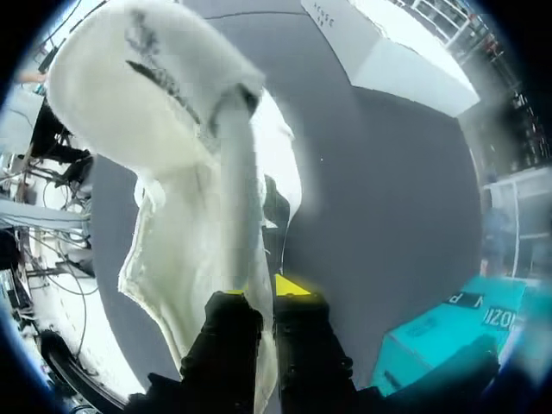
Prompt: Could you tell me how far apart the spot at pixel (389, 145) and the spot at pixel (382, 97) really are?
1: 17.5 cm
2: 36.8 cm
3: 8.4 cm
4: 77.1 cm
Response: 3

Prompt: What is the distance between the camera and the spot at pixel (382, 97)?
1: 120.4 cm
2: 65.1 cm
3: 19.0 cm
4: 35.2 cm
Response: 3

Prompt: From this vantage point, how far off is the spot at pixel (421, 153)?
1: 64.9 cm
2: 9.7 cm
3: 34.4 cm
4: 18.2 cm
Response: 4

Prompt: So how far away from us is the spot at pixel (130, 189) in this picture?
1: 17.4 cm
2: 34.0 cm
3: 8.9 cm
Response: 1

Prompt: Compute the depth of the spot at pixel (377, 266) in camera coordinates.
1: 16.7 cm
2: 7.6 cm
3: 36.6 cm
Response: 1

